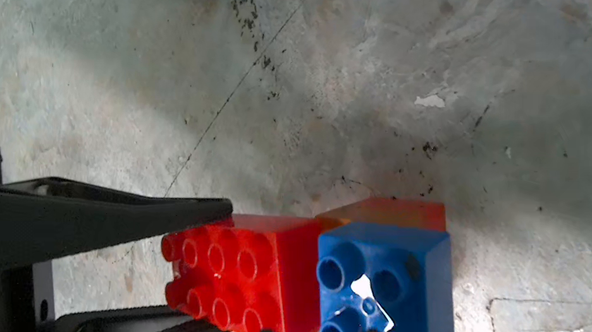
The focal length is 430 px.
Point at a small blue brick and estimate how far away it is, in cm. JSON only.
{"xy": [391, 263], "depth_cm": 10.2}
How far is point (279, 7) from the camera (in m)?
0.21
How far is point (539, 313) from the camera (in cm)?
13.9
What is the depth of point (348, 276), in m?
0.11
